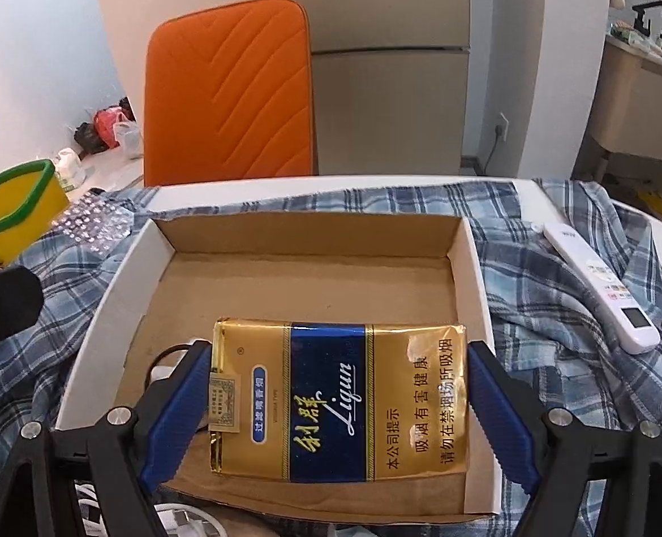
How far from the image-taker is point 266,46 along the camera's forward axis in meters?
0.40

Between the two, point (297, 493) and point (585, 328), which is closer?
point (297, 493)

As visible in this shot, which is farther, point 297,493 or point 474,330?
point 474,330

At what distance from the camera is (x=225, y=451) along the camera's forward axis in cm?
9.9

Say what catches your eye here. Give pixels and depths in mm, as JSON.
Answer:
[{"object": "gold-and-blue cigarette pack", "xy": [340, 402], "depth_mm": 105}, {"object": "cardboard tray", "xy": [464, 268], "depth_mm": 211}]

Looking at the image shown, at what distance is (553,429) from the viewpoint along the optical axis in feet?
0.21

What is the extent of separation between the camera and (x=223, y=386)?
106 millimetres

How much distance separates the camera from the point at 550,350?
0.595 feet

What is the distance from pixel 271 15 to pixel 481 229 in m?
0.39

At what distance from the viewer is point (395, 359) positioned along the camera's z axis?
10.8 cm

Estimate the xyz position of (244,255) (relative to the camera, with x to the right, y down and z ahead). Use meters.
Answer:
(-0.069, -0.010, 0.271)

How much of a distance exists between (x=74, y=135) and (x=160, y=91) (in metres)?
2.68

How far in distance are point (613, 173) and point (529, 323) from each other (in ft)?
6.25

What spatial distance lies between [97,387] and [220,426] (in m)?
0.15

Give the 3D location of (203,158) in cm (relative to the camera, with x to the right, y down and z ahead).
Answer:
(-22.5, -19.0, 55.9)

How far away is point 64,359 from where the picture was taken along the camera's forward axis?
8.17 inches

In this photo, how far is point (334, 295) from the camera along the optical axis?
0.785 feet

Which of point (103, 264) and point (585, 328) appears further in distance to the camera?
point (103, 264)
